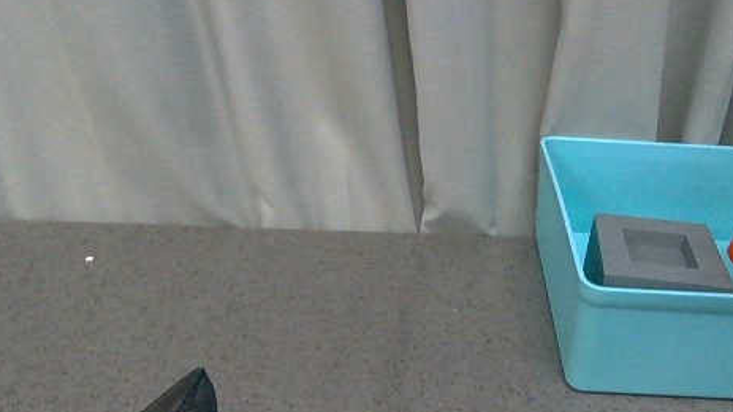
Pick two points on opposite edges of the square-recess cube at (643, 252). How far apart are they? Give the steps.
Real size ≈ 9.6 cm
Edges: (588, 249), (721, 257)
Size in pixels = √((721 - 588)² + (257 - 249)²) = 133 px
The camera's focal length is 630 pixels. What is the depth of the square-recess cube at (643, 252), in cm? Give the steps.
Depth = focal length × real size / size in pixels = 630 × 9.6 / 133 = 45.5 cm
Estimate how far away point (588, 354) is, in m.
0.442
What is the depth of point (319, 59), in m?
0.556
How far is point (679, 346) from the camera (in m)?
0.429
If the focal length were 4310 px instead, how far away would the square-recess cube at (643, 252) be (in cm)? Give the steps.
Depth = focal length × real size / size in pixels = 4310 × 9.6 / 133 = 311.1 cm
